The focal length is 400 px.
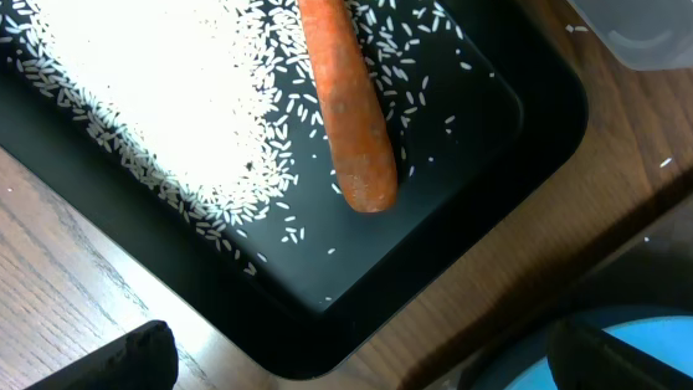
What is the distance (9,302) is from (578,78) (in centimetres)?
30.1

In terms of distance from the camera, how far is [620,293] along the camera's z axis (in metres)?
0.222

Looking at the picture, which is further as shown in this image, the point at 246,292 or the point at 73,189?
the point at 246,292

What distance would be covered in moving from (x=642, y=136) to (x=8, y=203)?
1.091 feet

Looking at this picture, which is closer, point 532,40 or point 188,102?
point 532,40

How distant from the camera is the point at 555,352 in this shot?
8.8 cm

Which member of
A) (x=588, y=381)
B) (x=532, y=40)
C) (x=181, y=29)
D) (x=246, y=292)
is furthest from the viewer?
(x=246, y=292)

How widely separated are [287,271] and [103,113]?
0.390 feet

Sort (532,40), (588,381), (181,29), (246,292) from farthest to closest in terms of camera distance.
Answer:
(246,292), (181,29), (532,40), (588,381)

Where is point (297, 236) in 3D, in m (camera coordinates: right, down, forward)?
(-0.026, 0.022, 0.213)

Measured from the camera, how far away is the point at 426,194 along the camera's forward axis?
0.687 feet

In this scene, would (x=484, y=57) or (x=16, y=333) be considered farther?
(x=16, y=333)

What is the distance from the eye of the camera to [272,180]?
0.676 ft

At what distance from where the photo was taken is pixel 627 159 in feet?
0.691

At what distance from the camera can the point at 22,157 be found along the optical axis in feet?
0.549

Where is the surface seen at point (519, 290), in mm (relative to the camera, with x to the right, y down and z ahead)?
(98, 54, 225)

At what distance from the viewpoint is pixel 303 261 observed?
215 mm

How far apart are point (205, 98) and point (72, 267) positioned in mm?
117

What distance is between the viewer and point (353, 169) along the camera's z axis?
0.600ft

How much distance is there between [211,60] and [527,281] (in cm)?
20.3

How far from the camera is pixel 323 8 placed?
17.3cm

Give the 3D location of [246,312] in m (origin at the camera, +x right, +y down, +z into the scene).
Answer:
(-0.050, 0.058, 0.202)

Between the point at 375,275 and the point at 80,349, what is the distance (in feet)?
0.562
